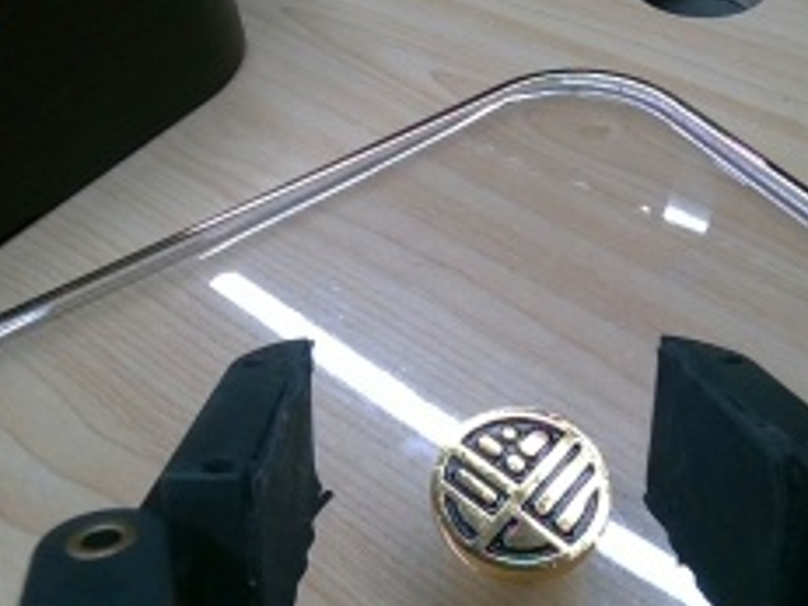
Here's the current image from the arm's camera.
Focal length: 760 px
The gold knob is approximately 32 mm in width.
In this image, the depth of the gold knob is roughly 138 mm.
